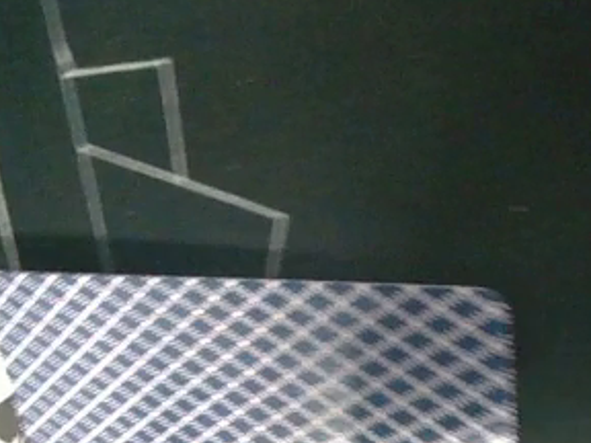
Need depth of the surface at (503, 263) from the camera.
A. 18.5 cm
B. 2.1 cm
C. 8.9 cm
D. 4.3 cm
C. 8.9 cm

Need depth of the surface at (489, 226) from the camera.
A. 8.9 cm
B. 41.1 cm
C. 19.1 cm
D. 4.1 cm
A. 8.9 cm

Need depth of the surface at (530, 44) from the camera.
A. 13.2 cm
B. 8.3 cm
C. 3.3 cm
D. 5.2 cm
B. 8.3 cm

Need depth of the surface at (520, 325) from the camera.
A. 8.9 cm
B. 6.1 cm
A. 8.9 cm

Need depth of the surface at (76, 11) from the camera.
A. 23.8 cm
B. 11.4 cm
B. 11.4 cm

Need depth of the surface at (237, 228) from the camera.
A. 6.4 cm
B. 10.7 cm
B. 10.7 cm

